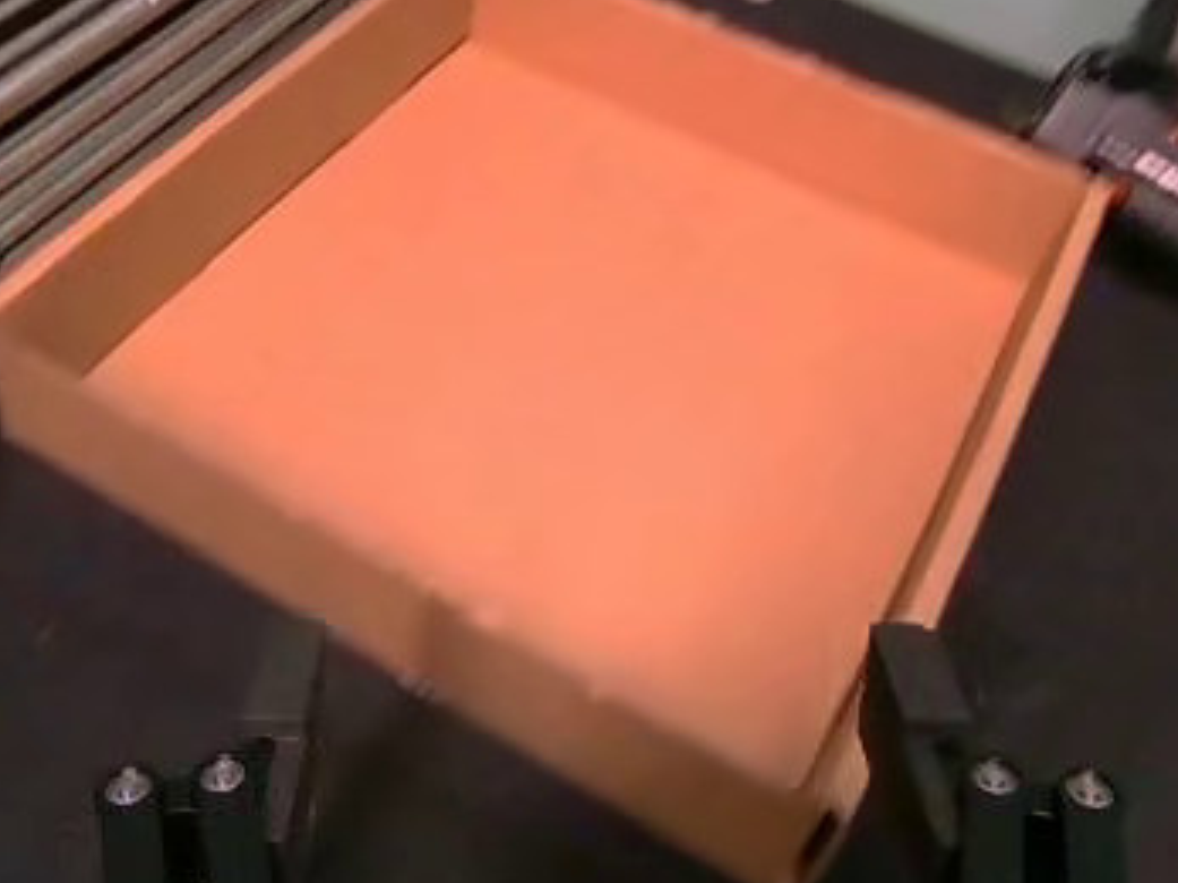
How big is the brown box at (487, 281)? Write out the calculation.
Real span: about 20.1 cm
Endpoints: (207, 119), (962, 556)
Apparent span = sqrt((962 - 207)^2 + (556 - 119)^2) = 872 px
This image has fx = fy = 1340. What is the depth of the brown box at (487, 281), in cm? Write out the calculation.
Depth = focal length * real span / apparent span = 1340 * 20.1 / 872 = 30.9 cm
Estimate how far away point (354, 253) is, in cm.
35.8
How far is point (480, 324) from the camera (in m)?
0.34
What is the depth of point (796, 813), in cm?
22.3
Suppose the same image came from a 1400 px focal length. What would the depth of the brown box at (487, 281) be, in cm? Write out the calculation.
Depth = focal length * real span / apparent span = 1400 * 20.1 / 872 = 32.3 cm
